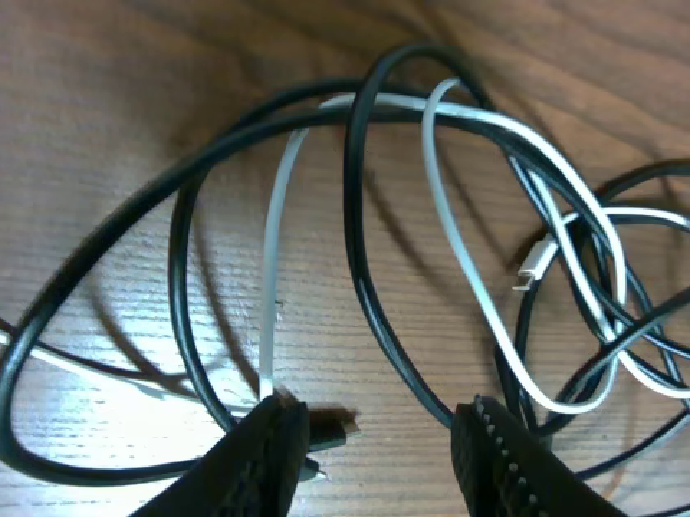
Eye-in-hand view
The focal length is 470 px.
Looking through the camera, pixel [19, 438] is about 15.8 centimeters away.
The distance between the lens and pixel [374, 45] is 15.3 centimeters.
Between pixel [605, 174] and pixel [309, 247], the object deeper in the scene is pixel [605, 174].
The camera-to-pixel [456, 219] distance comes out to 17.8 centimeters.
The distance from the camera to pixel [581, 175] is 18.8 centimeters.
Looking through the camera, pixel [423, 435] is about 20.1 centimeters away.
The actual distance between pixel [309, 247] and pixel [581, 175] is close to 11.7 centimeters.
